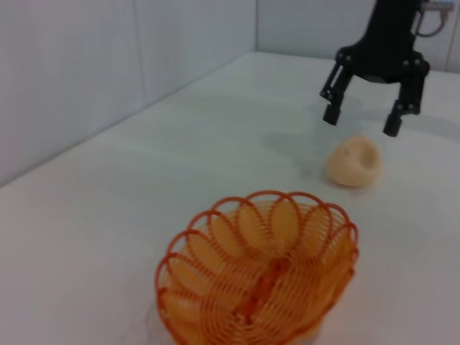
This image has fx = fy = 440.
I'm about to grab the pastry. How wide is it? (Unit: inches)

2.4 inches.

